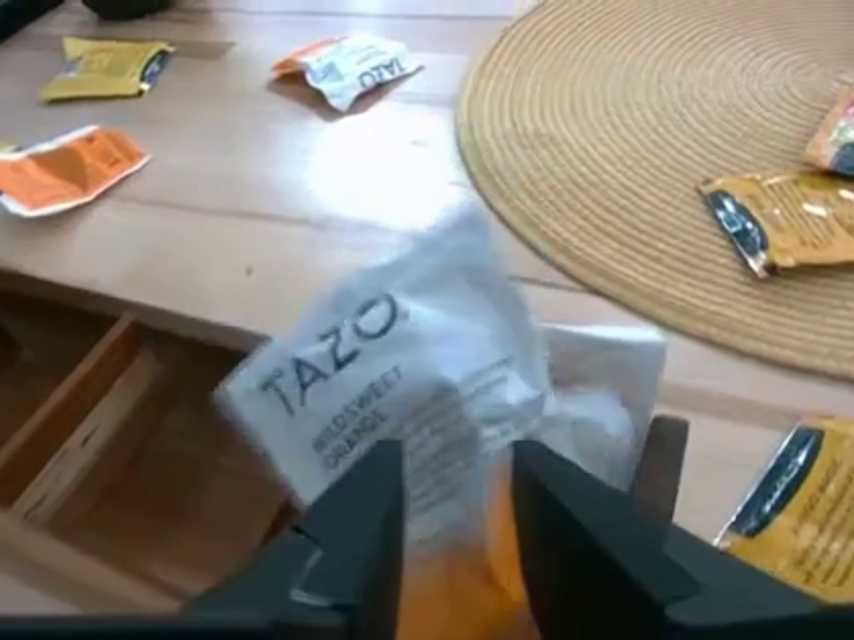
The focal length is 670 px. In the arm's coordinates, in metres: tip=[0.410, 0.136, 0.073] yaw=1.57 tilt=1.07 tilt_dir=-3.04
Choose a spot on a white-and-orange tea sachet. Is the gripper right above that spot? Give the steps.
White-and-orange tea sachet: pixel (392, 388)
Going straight down, the gripper lands at: (472, 485)
Gap right in the picture ≈ -0.011 m
Gap up in the picture ≈ 0.014 m
Picture right, in the arm's axes = (cos(yaw), sin(yaw)) = (cos(1.57), sin(1.57)) = (0.001, 1.000)
Picture up, in the arm's axes = (-sin(yaw), cos(yaw)) = (-1.000, 0.001)
Move = gap right · picture right + gap up · picture up = -0.011 · (0.001, 1.000) + 0.014 · (-1.000, 0.001) = (-0.014, -0.011) m
Target = tip + move = (0.410, 0.136) + (-0.014, -0.011) = (0.396, 0.125) m
Distance to move = √((-0.014)² + (-0.011)²) = 0.018 m
Lined up (within 0.02 m)? 0.018 < 0.02, so yes
